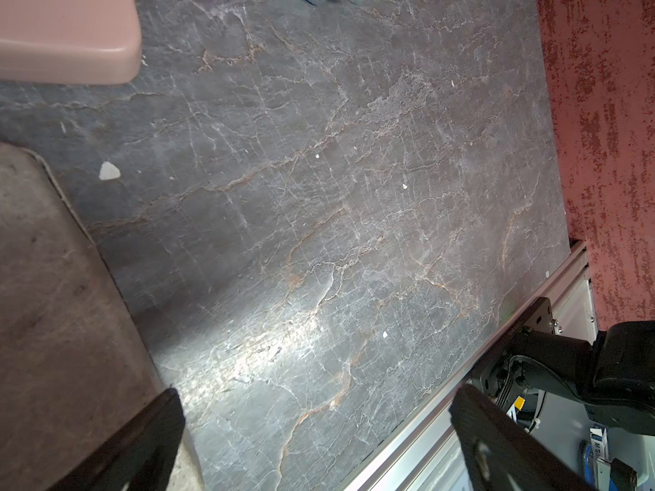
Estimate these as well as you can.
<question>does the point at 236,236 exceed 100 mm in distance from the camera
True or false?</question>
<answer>true</answer>
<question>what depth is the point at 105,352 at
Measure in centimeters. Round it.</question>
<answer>It's about 11 cm away.</answer>
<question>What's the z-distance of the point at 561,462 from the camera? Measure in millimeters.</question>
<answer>It's roughly 65 mm from the lens.</answer>
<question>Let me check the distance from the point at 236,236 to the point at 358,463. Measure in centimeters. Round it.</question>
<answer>The distance is about 19 cm.</answer>
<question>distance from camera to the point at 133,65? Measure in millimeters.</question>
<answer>Estimated at 126 mm.</answer>
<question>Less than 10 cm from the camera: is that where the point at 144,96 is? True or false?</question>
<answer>false</answer>
